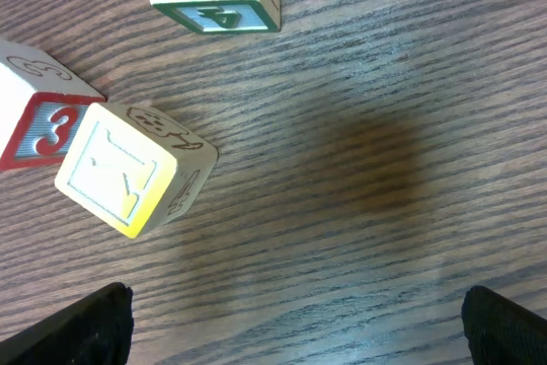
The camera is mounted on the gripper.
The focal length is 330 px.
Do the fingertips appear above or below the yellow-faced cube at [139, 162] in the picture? below
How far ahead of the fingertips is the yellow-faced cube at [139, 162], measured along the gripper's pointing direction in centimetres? 1.4
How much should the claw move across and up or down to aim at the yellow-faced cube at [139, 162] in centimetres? 4.7 left, then 3.7 up
